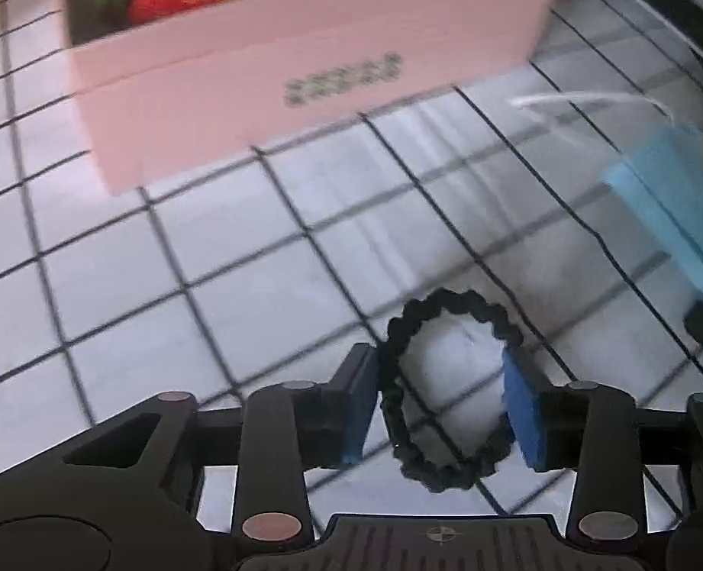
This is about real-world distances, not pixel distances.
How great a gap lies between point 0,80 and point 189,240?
14.5 cm

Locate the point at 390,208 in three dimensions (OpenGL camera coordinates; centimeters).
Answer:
(1.3, 2.6, -19.5)

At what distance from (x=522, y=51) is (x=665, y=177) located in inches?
4.64

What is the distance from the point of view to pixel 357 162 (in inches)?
8.02

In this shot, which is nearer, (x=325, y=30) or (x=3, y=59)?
(x=325, y=30)

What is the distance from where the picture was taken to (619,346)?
173 millimetres

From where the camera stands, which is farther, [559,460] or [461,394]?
[461,394]

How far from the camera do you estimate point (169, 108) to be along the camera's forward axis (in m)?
0.19

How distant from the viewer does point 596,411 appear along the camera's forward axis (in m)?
0.09

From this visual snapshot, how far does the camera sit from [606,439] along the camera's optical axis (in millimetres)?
80

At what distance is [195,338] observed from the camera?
0.17 m

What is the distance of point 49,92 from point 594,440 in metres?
0.25

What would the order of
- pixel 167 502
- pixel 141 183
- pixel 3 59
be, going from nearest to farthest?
pixel 167 502 → pixel 141 183 → pixel 3 59

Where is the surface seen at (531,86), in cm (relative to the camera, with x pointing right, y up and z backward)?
(7.7, 8.6, -22.8)

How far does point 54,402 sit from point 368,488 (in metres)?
0.10

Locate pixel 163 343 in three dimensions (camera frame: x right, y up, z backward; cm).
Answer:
(-5.9, -1.9, -17.0)

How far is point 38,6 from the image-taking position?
25.1 cm

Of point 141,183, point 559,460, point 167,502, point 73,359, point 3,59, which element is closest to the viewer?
point 167,502

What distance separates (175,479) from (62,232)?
0.14m

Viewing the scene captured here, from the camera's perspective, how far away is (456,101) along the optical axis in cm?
22.0

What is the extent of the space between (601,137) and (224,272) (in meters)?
0.16

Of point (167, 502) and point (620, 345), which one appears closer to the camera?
point (167, 502)

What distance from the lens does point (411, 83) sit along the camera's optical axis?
219mm
